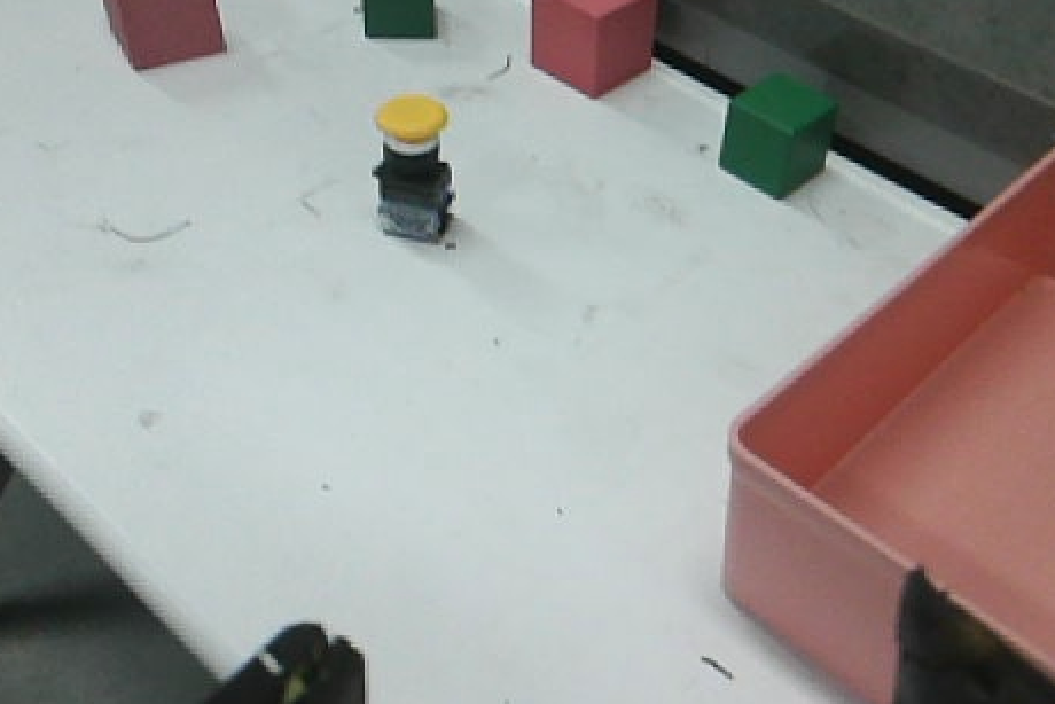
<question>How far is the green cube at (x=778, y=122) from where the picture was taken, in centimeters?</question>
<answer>approximately 65.5 cm</answer>
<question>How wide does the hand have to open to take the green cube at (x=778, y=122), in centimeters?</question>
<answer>approximately 6.8 cm</answer>
